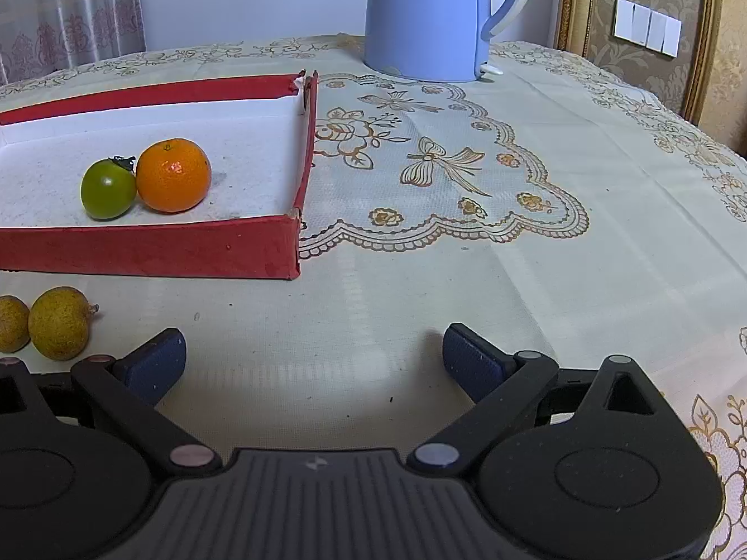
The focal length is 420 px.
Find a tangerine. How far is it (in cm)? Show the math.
Location: (171, 169)
Opposite edges: (165, 140), (181, 211)
Span in the image = √((181 − 165)² + (211 − 140)²) = 73 px
Real span ≈ 3.9 cm
Depth = focal length × real span ÷ span in the image = 420 × 3.9 ÷ 73 = 22.4 cm
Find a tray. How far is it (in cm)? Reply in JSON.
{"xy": [22, 164], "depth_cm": 27.8}
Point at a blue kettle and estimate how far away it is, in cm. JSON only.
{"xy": [431, 23], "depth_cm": 38.5}
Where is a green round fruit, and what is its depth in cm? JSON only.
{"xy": [109, 182], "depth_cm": 20.0}
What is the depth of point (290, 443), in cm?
12.1
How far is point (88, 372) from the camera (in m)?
0.078
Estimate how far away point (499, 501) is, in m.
0.043
